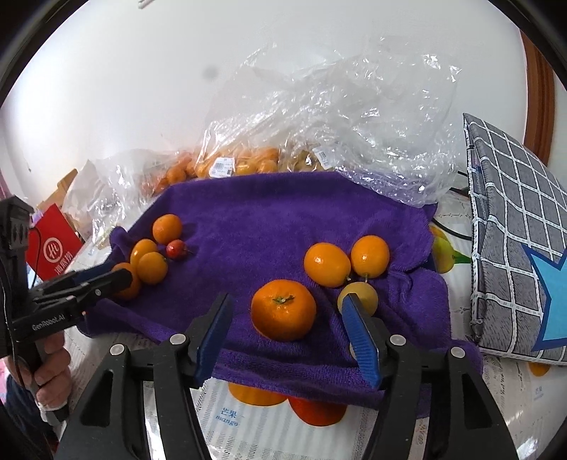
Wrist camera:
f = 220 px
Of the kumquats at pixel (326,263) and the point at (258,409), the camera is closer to the point at (258,409).
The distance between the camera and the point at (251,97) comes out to 31cm.
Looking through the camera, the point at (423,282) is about 13cm away.
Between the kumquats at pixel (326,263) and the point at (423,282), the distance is 7cm.
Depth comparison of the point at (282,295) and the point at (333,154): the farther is the point at (333,154).
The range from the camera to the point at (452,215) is 20cm.
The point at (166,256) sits 23cm from the camera.
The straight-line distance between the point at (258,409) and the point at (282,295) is 8cm.
